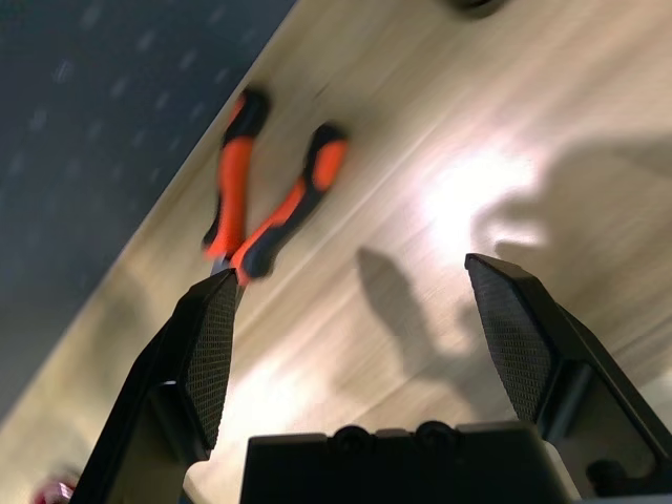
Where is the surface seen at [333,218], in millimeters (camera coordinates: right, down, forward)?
(2, -19, 236)

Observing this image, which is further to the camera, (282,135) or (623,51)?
(282,135)

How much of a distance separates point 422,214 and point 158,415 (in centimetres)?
16.5

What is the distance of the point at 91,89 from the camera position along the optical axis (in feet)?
0.629

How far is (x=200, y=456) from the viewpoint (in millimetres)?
92

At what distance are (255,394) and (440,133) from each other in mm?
193

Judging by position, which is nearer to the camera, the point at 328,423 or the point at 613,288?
the point at 613,288

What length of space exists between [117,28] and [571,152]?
0.208m

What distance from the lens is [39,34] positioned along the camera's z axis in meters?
0.161

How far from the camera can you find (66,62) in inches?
6.91

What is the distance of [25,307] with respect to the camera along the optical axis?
26.6 cm

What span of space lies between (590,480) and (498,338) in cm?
4.0

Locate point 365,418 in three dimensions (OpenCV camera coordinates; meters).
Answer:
(0.020, 0.096, 0.236)

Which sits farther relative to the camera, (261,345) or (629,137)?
(261,345)

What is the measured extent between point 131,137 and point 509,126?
0.197 m

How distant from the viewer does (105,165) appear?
22.9cm

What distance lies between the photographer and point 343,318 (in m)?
0.239

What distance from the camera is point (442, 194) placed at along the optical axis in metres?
0.209

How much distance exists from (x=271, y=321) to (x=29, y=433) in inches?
10.81

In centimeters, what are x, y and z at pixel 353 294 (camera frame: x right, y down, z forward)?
(1.3, 2.4, 23.5)

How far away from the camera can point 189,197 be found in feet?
0.880
